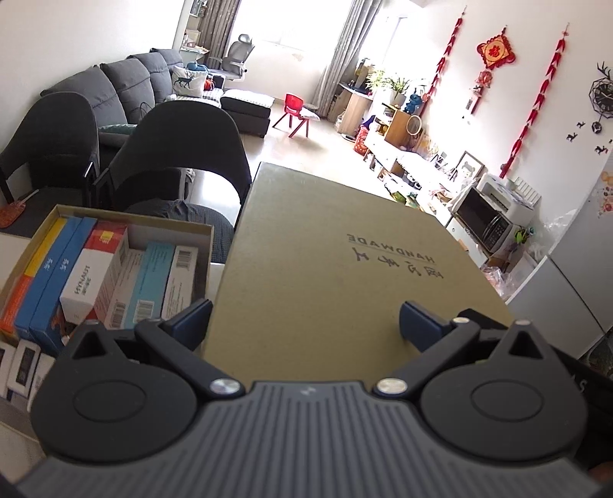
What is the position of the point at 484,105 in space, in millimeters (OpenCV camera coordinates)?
(1548, -1151, 1954)

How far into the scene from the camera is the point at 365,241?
0.205 meters

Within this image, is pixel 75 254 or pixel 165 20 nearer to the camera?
pixel 75 254

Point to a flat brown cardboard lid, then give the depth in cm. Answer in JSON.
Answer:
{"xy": [330, 245], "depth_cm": 18.6}

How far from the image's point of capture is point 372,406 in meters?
0.053

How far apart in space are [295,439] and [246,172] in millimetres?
915

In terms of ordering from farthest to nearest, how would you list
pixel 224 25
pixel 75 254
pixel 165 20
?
1. pixel 224 25
2. pixel 165 20
3. pixel 75 254

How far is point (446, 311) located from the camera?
0.165 m

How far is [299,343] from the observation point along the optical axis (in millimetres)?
117

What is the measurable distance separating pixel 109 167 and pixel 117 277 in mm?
611

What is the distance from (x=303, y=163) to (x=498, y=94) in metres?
1.983

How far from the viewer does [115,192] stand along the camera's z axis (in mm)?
773

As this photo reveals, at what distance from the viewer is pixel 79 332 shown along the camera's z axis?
0.223 ft

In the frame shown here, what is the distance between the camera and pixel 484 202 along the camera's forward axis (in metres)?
1.667

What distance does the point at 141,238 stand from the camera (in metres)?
0.326

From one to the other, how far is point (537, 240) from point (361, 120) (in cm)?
316.7

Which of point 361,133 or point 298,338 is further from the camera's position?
point 361,133

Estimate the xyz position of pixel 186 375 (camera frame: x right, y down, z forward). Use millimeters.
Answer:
(-32, 36, 63)

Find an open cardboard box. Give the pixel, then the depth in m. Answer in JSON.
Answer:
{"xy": [130, 224], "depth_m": 0.313}
